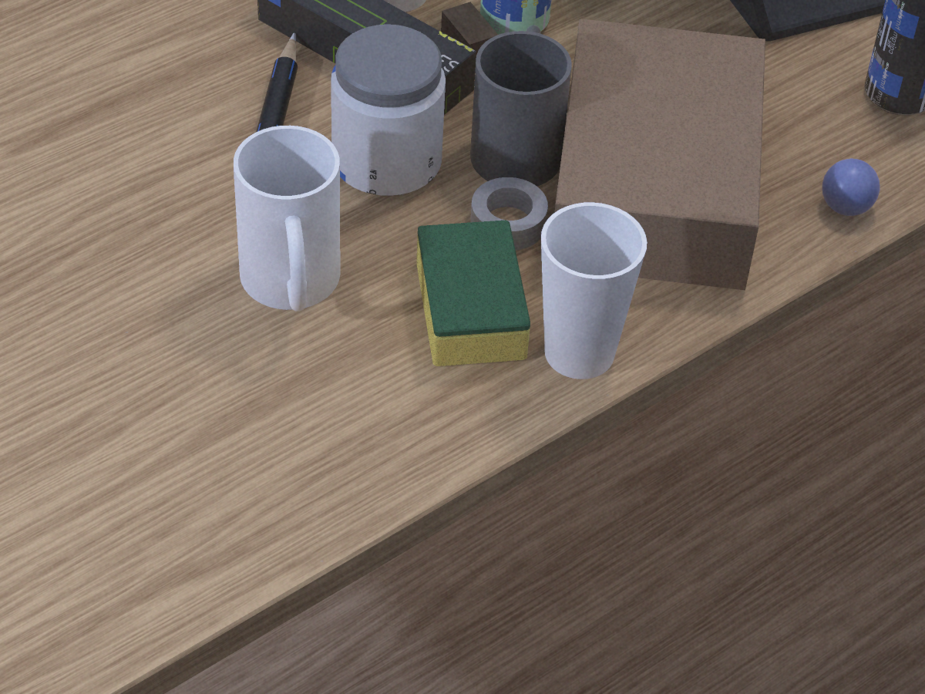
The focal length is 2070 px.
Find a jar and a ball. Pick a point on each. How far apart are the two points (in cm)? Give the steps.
Jar: pixel (388, 109), depth ~ 138.7 cm
Ball: pixel (851, 186), depth ~ 142.7 cm
Offset across the image ~ 32.1 cm
Depth offset = 142.7 - 138.7 = 4.0 cm
Distance = sqrt(offset across the image**2 + depth offset**2) = sqrt(32.1**2 + 4.0**2) = 32.3 cm
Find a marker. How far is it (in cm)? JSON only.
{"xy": [280, 88], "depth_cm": 149.3}
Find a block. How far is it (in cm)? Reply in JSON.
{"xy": [466, 25], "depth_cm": 154.0}
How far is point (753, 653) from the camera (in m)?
2.013
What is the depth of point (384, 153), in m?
1.412
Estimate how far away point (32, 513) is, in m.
1.258
